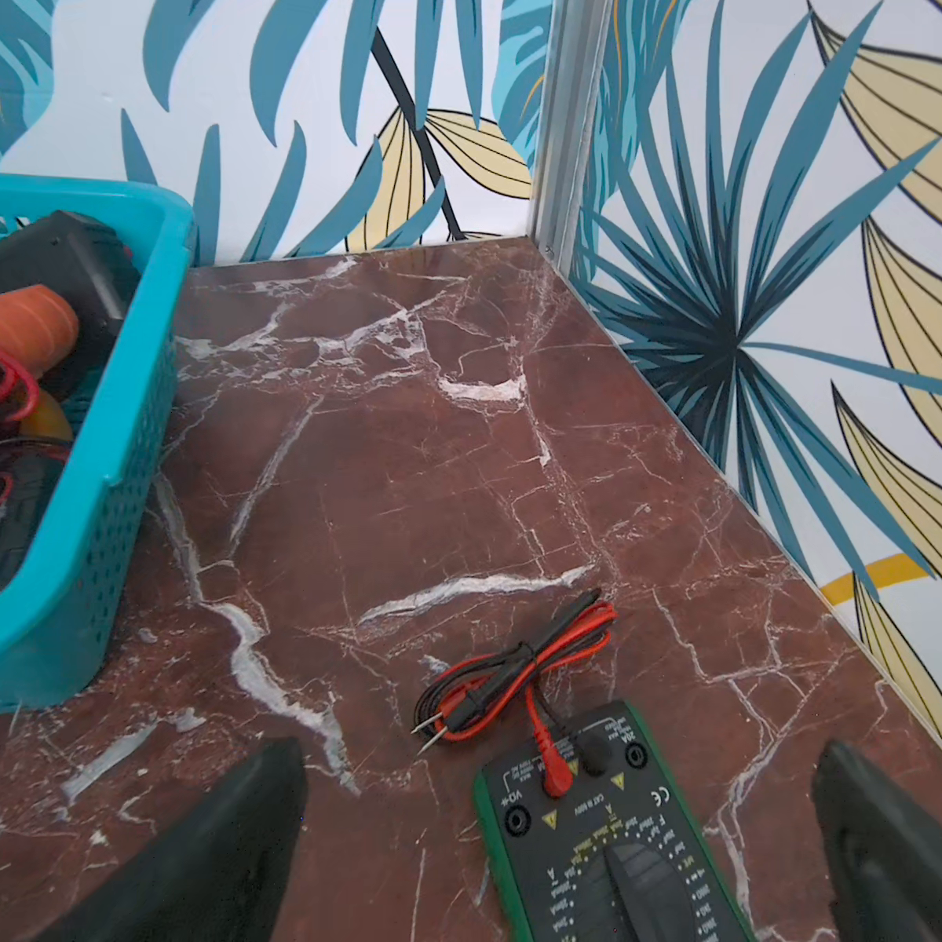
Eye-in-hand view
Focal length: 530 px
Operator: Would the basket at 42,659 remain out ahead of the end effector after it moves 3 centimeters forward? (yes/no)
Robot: yes
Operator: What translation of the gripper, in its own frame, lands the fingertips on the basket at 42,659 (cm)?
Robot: left by 18.4, down by 5.5, forward by 7.6
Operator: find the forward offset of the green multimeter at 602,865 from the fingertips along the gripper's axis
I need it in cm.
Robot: 5.4
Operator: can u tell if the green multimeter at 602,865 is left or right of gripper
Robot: right
